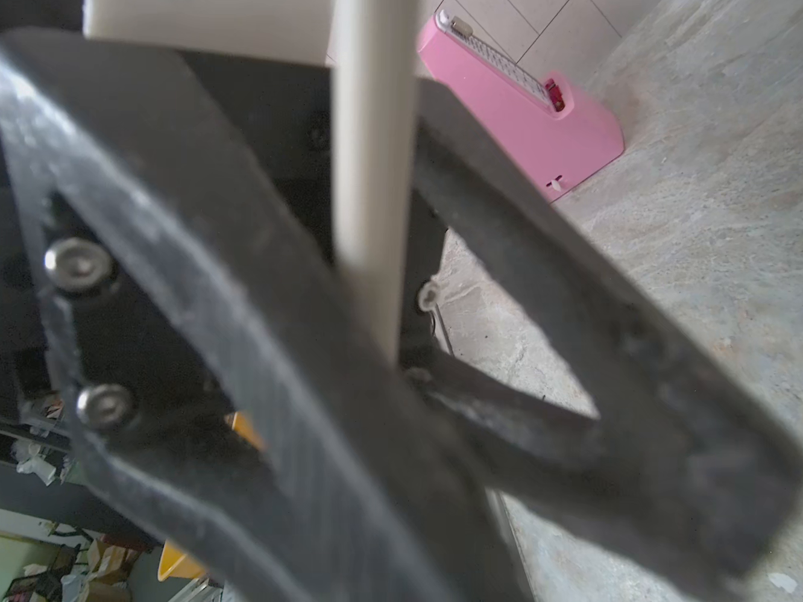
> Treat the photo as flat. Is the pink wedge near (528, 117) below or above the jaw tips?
In the photo, the pink wedge near (528, 117) is above the jaw tips.
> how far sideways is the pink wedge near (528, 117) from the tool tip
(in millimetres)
About 164 mm right, I think.
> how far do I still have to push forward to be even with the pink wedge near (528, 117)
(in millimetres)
Approx. 337 mm.
